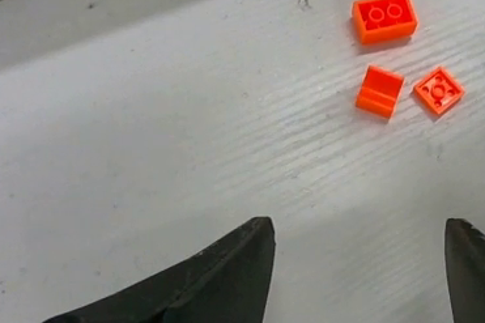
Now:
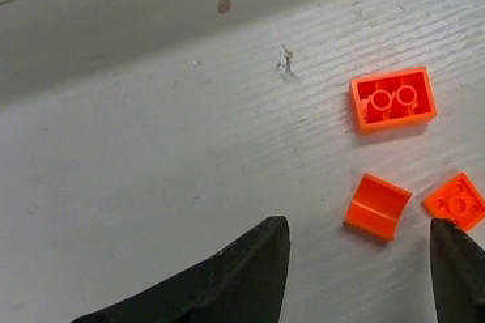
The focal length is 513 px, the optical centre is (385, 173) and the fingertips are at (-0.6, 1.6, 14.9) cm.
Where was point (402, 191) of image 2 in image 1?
[397, 76]
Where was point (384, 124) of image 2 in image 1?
[380, 31]
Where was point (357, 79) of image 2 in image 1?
[358, 1]
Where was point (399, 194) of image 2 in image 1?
[395, 79]
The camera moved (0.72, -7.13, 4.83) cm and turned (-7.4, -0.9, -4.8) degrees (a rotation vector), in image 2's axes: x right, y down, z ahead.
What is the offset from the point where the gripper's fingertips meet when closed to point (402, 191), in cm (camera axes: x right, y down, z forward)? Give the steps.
In image 1: (397, 76)
Lens distortion: small
Corrected for the turn = (397, 76) rotated by (7.4, 0.9, 4.8) degrees = (417, 7)
Disparity in y = 7 - 191 = -184 px
Pixels from centre = 7 - 173 = -166 px
Depth = (focal length * move down - pixels from centre * move ahead) / disparity = (513 * (-7.13) - (-166) * 4.83) / (-184) = (-3657.69 - (-801.78)) / (-184) = -2855.91 / (-184) = 15.5 cm
Right of the camera = (x - centre x) * depth / focal length = (402 - 385) * 15.5 / 513 = 0.5 cm
Down from the camera = (y - centre y) * depth / focal length = (191 - 173) * 15.5 / 513 = 0.5 cm
Offset = (right, down, depth) - fingertips = (0.5, 0.5, 15.5) - (-0.6, 1.6, 14.9) = (1.1, -1.1, 0.6) cm
If I closed now, would that point be between the fingertips? maybe
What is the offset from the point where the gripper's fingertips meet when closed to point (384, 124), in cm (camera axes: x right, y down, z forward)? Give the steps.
In image 1: (380, 31)
Lens distortion: small
Corrected for the turn = (380, 31) rotated by (7.4, 0.9, 4.8) degrees = (403, -43)
Disparity in y = -43 - 124 = -167 px
Pixels from centre = -43 - 173 = -216 px
Depth = (focal length * move down - pixels from centre * move ahead) / disparity = (513 * (-7.13) - (-216) * 4.83) / (-167) = (-3657.69 - (-1043.28)) / (-167) = -2614.41 / (-167) = 15.7 cm
Right of the camera = (x - centre x) * depth / focal length = (384 - 385) * 15.7 / 513 = 0.0 cm
Down from the camera = (y - centre y) * depth / focal length = (124 - 173) * 15.7 / 513 = -1.5 cm
Offset = (right, down, depth) - fingertips = (0.0, -1.5, 15.7) - (-0.6, 1.6, 14.9) = (0.6, -3.1, 0.8) cm
If I closed now, would that point be between the fingertips? no
